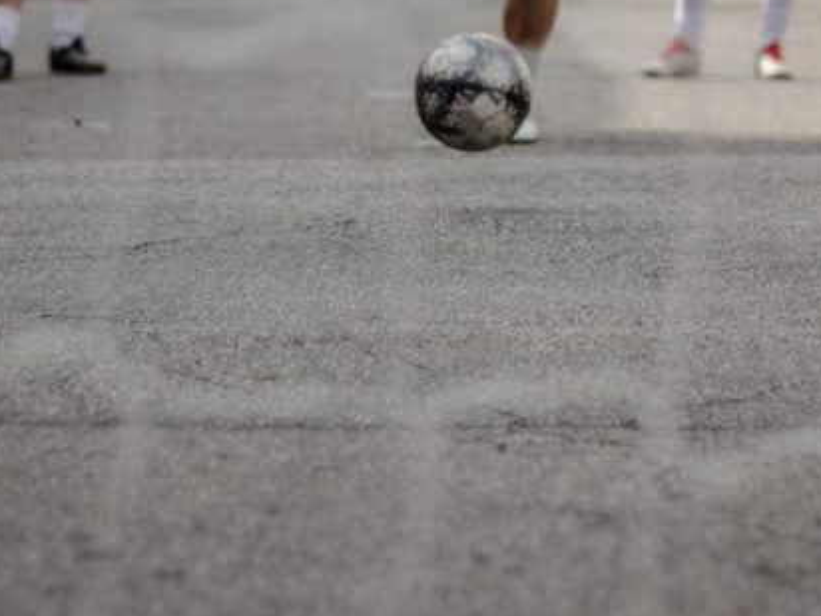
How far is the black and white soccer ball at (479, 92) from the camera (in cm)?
677.7
